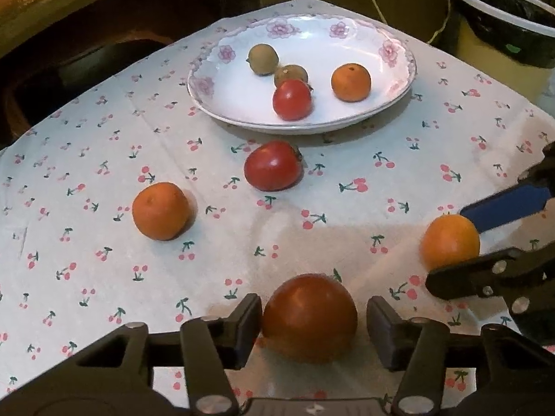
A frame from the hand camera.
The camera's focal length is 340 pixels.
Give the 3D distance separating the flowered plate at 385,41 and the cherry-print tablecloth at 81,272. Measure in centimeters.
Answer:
30.4
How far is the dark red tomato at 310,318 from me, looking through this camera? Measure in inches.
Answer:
5.1
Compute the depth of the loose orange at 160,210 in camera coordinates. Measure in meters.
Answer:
0.184
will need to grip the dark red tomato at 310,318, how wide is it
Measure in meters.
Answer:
0.040
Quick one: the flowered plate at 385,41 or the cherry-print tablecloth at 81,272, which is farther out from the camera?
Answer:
flowered plate
